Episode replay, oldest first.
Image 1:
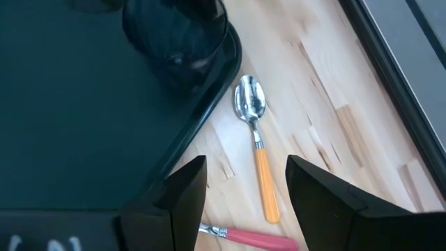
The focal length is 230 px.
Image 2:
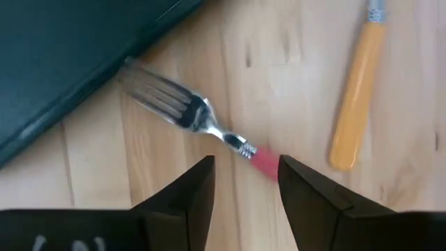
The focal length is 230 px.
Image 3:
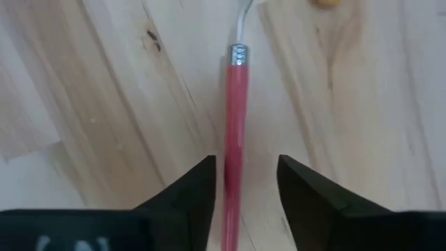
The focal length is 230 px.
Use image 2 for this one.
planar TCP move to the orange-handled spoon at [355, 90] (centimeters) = 7.4 right and 2.6 up
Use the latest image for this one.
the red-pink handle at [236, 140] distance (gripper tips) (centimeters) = 1.4
